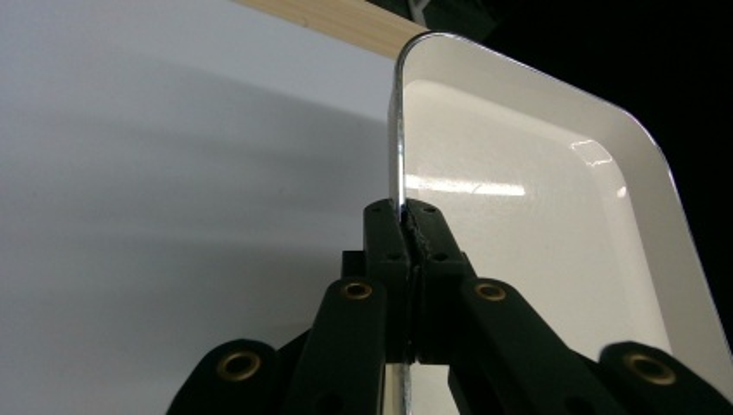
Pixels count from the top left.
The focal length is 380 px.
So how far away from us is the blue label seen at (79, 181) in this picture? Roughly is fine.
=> There isn't a blue label in this view.
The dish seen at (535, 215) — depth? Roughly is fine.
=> 165 mm, roughly.
